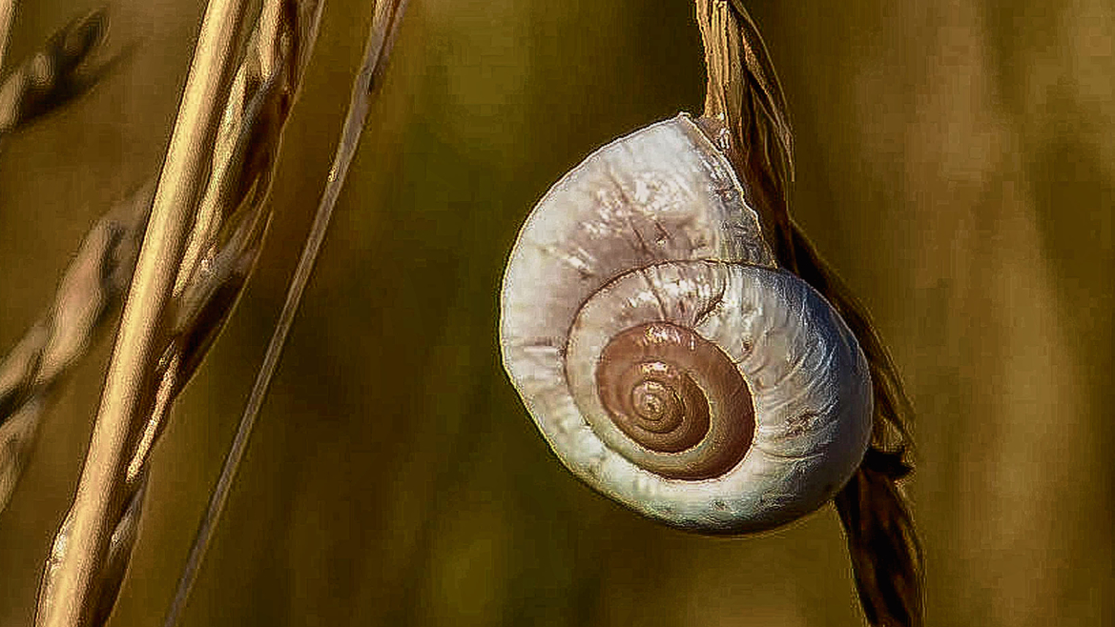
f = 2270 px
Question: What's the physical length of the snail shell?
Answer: 18 mm

